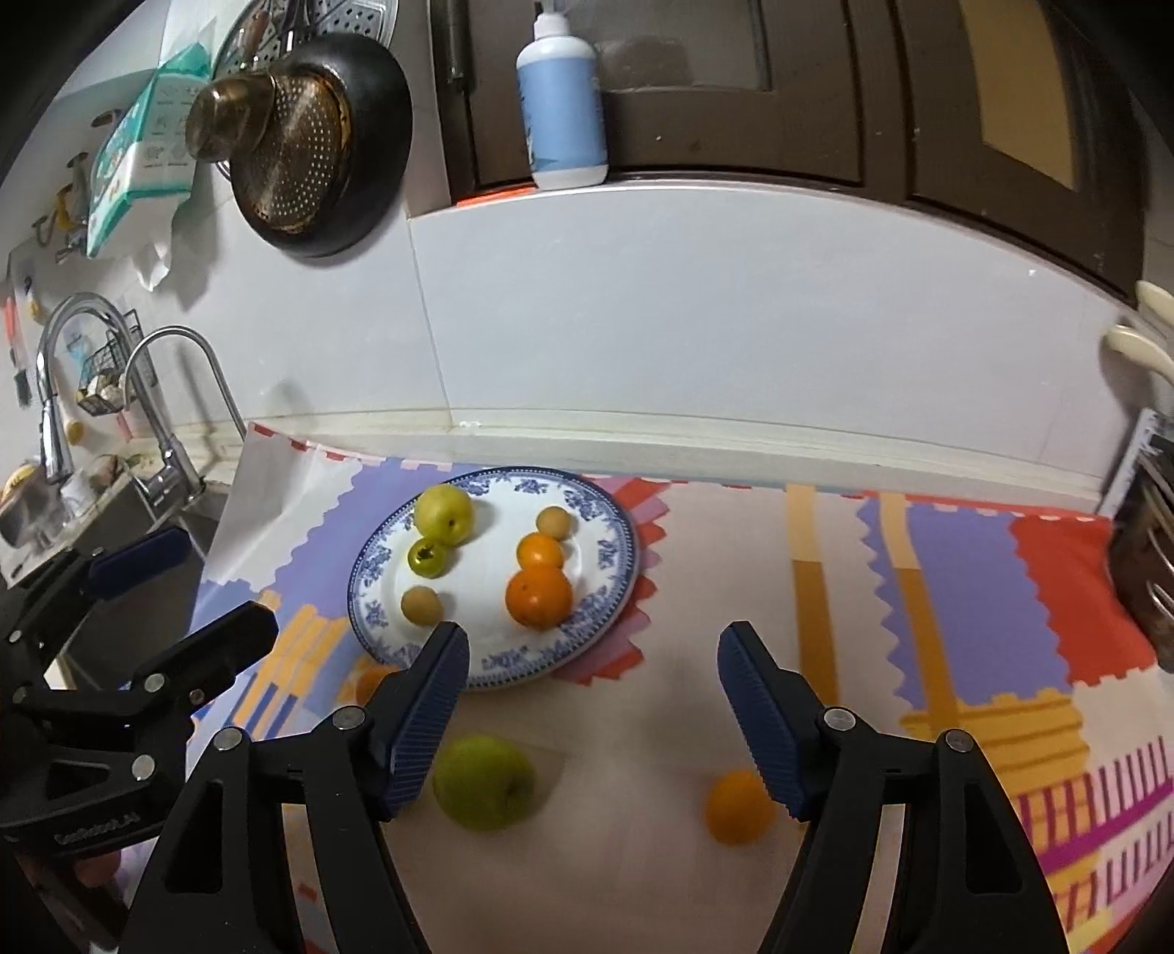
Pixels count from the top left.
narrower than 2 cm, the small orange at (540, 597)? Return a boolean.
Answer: false
